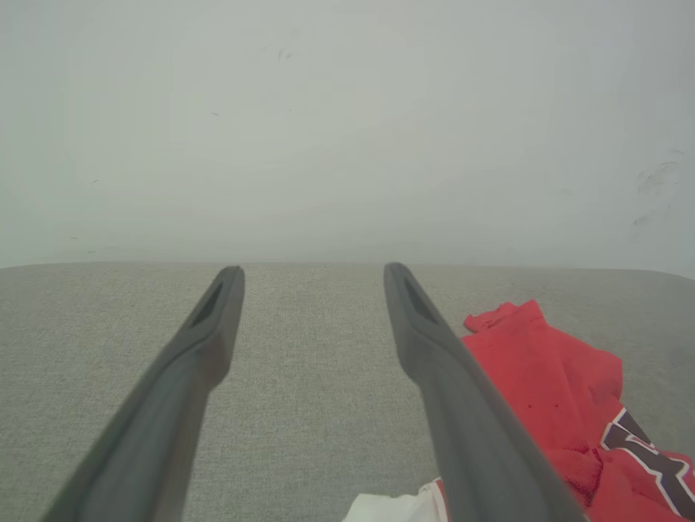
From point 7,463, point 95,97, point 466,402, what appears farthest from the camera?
point 95,97

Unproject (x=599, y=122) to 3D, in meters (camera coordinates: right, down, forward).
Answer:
(0.451, -0.249, 0.634)

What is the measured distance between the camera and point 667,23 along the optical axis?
56.7cm

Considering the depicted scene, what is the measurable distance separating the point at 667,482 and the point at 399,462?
0.170m

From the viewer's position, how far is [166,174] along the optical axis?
0.581 meters

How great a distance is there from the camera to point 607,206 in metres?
0.724

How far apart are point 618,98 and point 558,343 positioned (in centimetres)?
54.3

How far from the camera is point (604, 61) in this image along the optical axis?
1.918 ft

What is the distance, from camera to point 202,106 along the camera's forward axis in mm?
537

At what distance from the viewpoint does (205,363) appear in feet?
0.244

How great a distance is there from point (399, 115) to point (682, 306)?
48.4 cm

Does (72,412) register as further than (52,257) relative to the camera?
No

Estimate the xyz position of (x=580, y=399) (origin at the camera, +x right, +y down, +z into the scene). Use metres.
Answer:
(0.169, 0.101, 0.265)

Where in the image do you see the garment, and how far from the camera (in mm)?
(549, 377), 276 mm

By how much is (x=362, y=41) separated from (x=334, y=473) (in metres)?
0.555

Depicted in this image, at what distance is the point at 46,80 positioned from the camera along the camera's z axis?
49.0cm

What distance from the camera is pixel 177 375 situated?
0.221ft

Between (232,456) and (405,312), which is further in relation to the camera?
(232,456)
